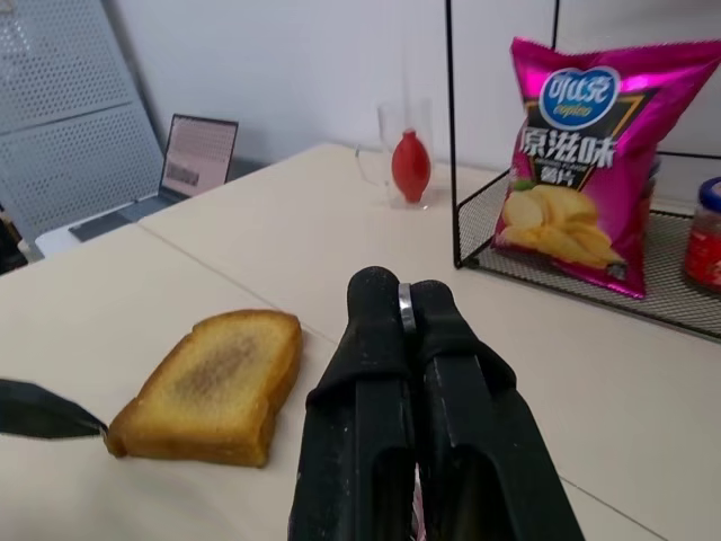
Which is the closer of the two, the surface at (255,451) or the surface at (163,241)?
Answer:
the surface at (255,451)
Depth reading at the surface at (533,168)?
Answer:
35.9 centimetres
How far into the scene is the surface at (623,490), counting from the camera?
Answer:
23.4 centimetres
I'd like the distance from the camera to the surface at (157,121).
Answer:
142.7 centimetres
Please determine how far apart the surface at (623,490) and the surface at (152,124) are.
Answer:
158.8 centimetres
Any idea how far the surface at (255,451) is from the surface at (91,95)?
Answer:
138.8 centimetres
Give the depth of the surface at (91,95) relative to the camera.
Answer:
128.7 centimetres
